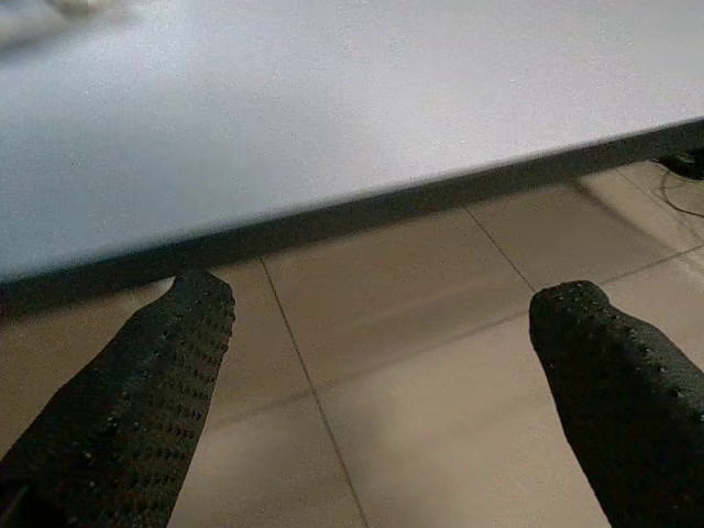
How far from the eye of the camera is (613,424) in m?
0.069

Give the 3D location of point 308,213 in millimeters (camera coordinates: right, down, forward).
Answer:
(-11, -12, 114)

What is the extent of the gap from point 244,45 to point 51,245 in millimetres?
100

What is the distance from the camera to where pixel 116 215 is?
0.108m

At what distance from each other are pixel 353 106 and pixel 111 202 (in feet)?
0.252

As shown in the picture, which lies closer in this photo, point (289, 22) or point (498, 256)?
point (289, 22)

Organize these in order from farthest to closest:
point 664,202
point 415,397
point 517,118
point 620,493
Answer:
point 664,202, point 415,397, point 517,118, point 620,493

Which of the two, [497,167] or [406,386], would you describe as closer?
[497,167]

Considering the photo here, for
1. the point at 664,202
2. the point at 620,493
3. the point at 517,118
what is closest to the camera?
the point at 620,493

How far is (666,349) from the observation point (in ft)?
0.216

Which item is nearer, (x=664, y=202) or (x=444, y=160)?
(x=444, y=160)

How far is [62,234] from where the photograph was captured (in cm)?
10.4

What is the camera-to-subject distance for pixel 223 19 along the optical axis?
0.173 m

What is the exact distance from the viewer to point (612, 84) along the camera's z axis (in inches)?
6.22

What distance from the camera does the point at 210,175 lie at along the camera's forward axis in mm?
118

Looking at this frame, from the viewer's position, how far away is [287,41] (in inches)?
6.45

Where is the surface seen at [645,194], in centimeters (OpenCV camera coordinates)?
(75.5, -16.8, 112.4)

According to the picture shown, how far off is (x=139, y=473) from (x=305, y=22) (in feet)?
0.554

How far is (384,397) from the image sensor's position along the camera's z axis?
78.3 centimetres

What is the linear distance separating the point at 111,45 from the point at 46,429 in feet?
0.485

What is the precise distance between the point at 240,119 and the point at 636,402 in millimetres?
120

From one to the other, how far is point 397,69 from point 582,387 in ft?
0.399

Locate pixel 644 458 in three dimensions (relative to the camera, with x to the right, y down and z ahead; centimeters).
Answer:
(4.2, 2.8, 6.3)
